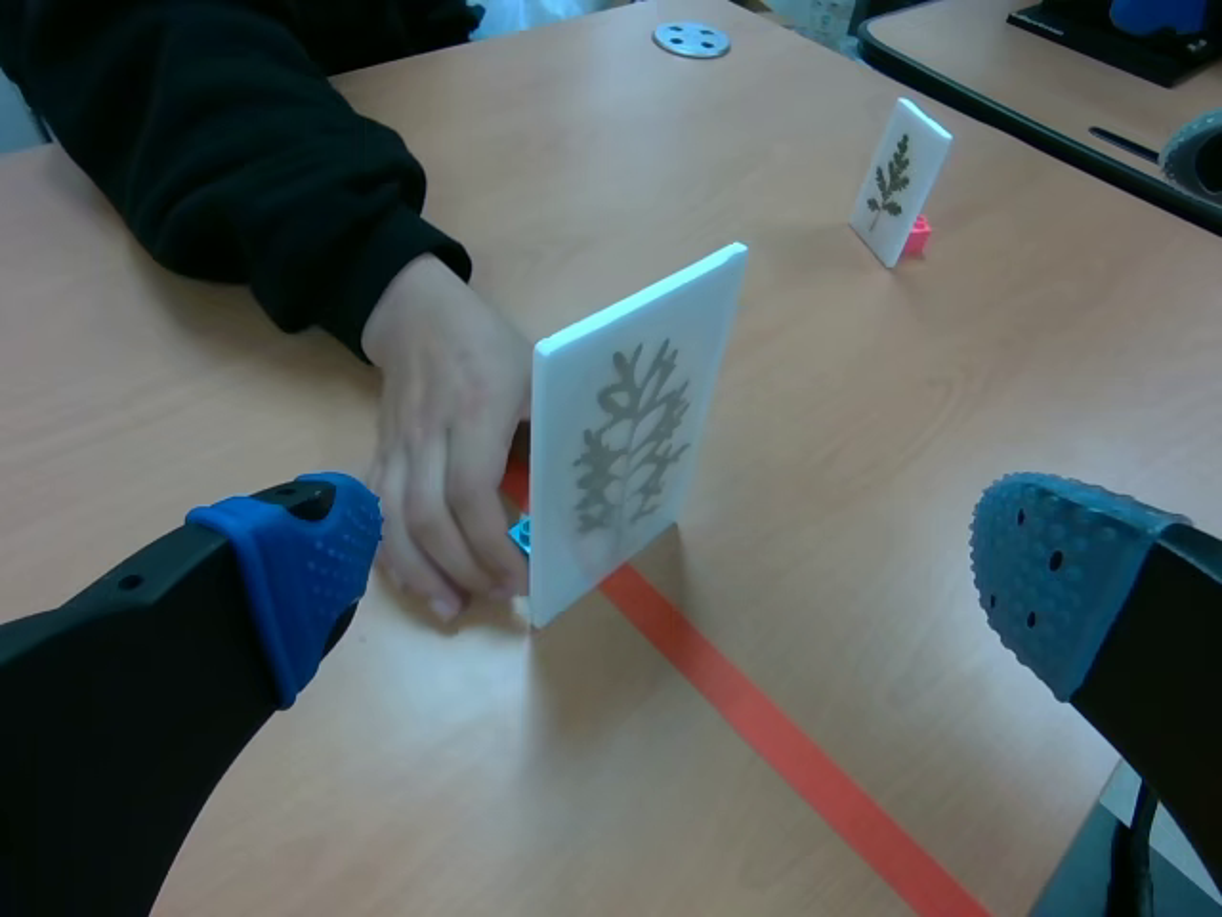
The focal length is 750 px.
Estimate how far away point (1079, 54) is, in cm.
76.6
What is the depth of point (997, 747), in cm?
29.9
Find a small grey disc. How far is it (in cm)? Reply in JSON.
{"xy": [690, 39], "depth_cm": 67.1}
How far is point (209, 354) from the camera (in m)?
0.376
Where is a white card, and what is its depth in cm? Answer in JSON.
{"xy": [913, 148], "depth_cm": 45.8}
